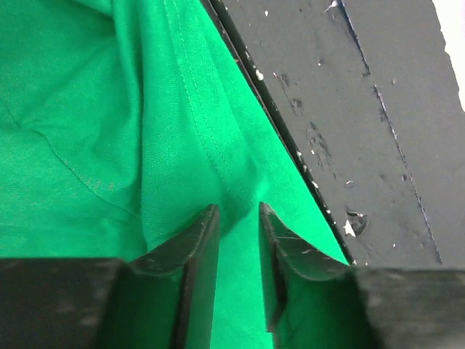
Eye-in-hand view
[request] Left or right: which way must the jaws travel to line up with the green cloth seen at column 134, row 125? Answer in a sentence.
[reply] To line up with the green cloth seen at column 134, row 125, the gripper must shift left.
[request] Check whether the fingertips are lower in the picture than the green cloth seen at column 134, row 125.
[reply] Yes.
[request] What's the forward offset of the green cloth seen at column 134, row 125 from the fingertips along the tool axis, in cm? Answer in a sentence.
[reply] The approach-axis offset between the TCP and the green cloth seen at column 134, row 125 is 3 centimetres.
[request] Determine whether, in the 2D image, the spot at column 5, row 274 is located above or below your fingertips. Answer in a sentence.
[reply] The spot at column 5, row 274 appears below the fingertips in the 2D image.
